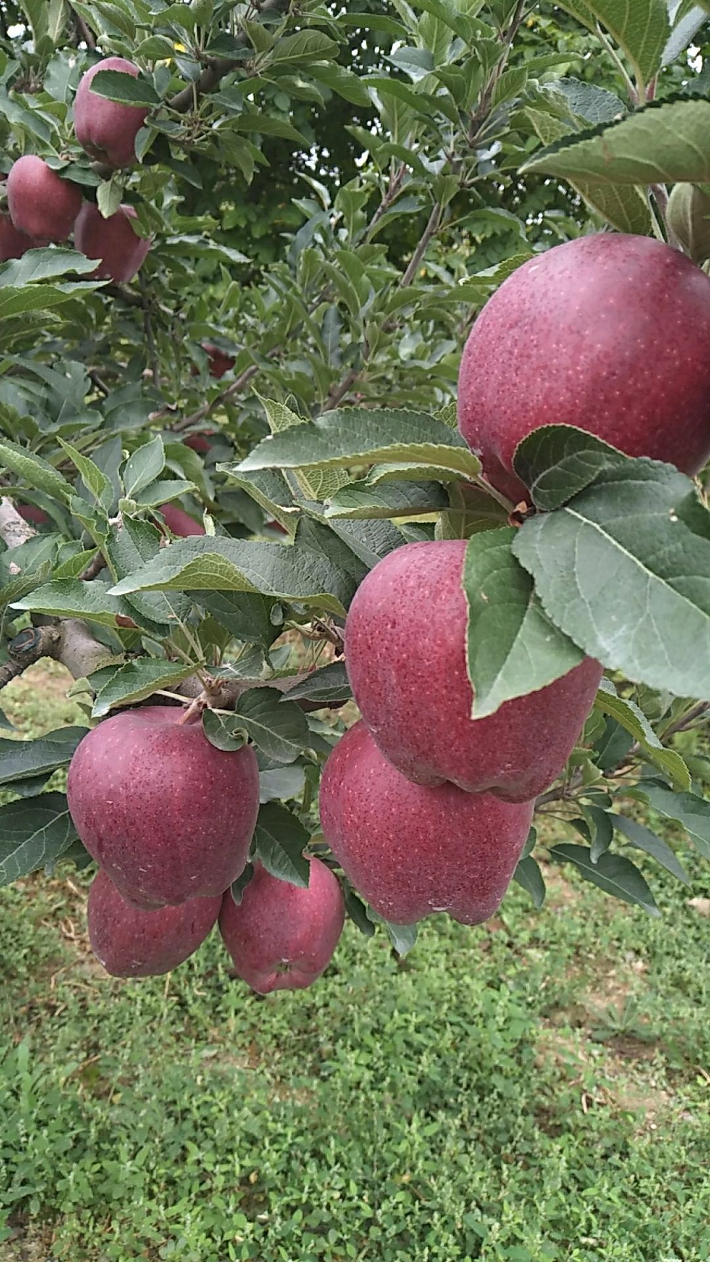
depth to the large red apple near 438,683: 0.383 m
the cluster of apples near 189,857 compared to the green leaf near 246,572, nearer: The green leaf
estimated 3D distance, the cluster of apples near 189,857 to the large red apple near 438,683: 0.205 m
front-most of the spot at pixel 142,873, the spot at pixel 679,298: The spot at pixel 679,298
the spot at pixel 699,131 or the spot at pixel 33,836 in front: The spot at pixel 699,131
